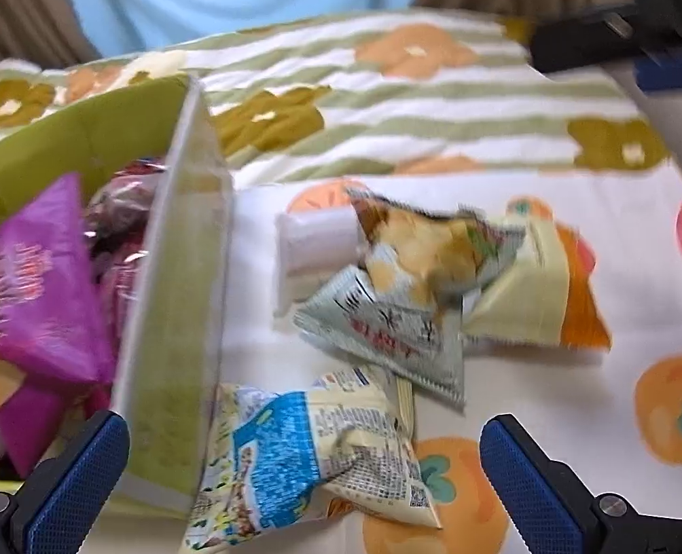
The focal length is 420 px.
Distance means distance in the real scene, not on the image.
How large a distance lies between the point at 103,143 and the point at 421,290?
33.0 centimetres

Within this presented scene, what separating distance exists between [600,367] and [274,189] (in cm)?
32.9

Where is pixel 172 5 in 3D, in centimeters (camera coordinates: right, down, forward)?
(-55.8, -95.7, 114.1)

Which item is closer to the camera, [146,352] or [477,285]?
[146,352]

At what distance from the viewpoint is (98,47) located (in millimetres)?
1200

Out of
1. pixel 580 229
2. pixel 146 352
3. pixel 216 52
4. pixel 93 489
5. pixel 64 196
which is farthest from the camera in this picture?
pixel 216 52

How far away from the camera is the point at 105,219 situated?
0.28 m

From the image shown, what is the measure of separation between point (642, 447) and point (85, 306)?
350mm

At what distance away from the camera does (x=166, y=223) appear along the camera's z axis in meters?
0.21

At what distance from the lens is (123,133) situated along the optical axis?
34.4 centimetres

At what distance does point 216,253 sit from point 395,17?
1.10 m

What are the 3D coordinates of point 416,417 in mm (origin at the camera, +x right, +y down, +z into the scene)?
(49, 89, 253)

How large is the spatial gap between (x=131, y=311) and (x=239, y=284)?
0.505 feet

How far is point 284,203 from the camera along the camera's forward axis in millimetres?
384

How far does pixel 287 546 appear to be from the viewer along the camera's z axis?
0.21 metres

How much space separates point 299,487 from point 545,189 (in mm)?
346

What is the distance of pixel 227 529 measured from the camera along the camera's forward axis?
0.569ft

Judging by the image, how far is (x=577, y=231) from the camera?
33.3 centimetres

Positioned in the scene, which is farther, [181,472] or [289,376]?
[289,376]

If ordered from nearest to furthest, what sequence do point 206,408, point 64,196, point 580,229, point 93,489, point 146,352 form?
point 93,489 < point 146,352 < point 64,196 < point 206,408 < point 580,229

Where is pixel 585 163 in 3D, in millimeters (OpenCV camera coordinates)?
(447, -207, 645)

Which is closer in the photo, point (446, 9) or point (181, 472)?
point (181, 472)

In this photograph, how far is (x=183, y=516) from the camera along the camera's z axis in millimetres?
191
